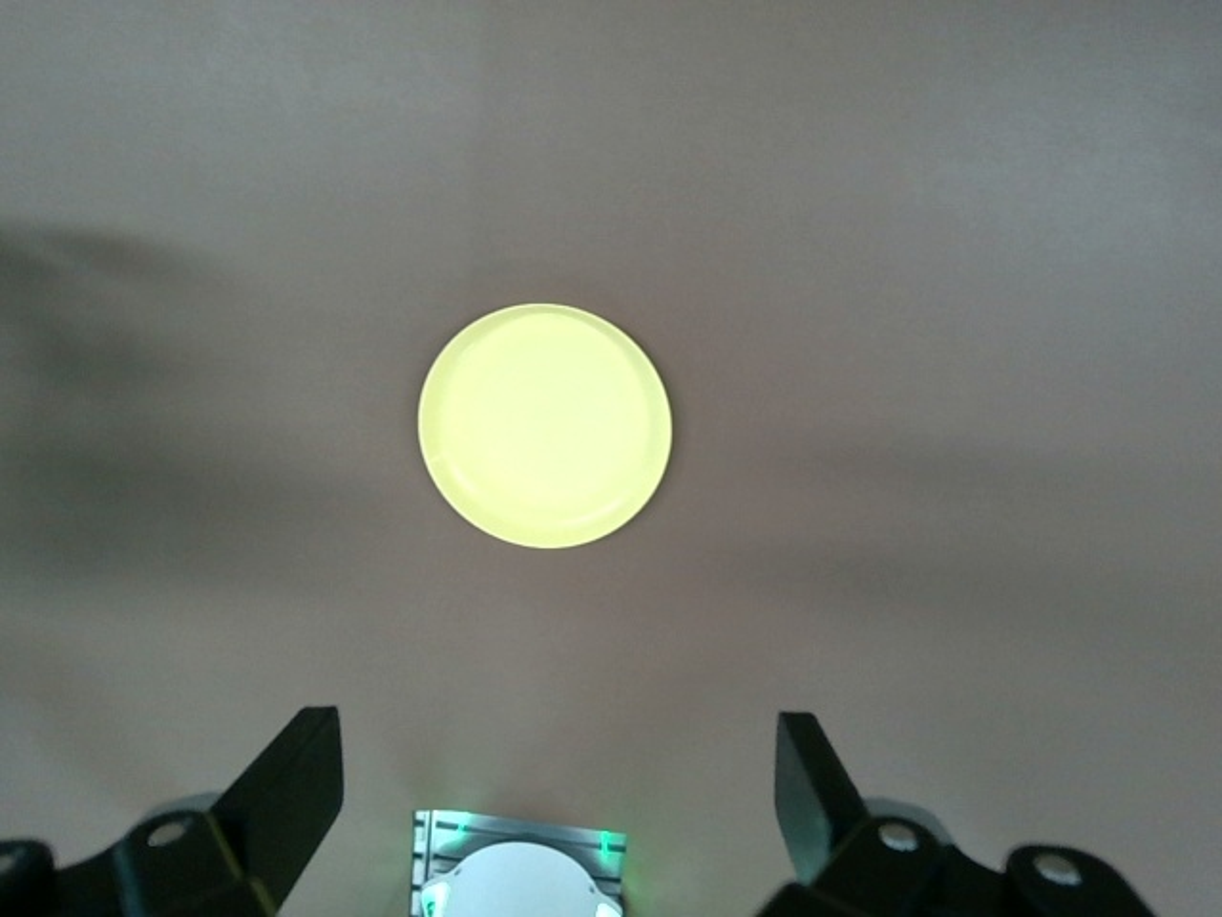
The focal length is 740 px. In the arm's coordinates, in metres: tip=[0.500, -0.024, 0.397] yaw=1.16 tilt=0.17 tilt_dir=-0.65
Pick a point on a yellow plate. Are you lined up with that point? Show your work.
Yellow plate: at (545, 409)
Going straight down, the gripper lands at: (616, 393)
Error right in the image ≈ -0.053 m
Error up in the image ≈ -0.012 m
Image right, in the arm's axes = (cos(yaw), sin(yaw)) = (cos(1.16), sin(1.16)) = (0.399, 0.917)
Image up, in the arm's axes = (-sin(yaw), cos(yaw)) = (-0.917, 0.399)
Move = error right × image right + error up × image up = -0.053 × (0.399, 0.917) + (-0.012) × (-0.917, 0.399) = (-0.010, -0.053) m
Target = tip + move = (0.500, -0.024) + (-0.010, -0.053) = (0.490, -0.077) m
Length of the move = √((-0.010)² + (-0.053)²) = 0.054 m
Lined up (within 0.02 m)? 0.054 ≥ 0.02, so no
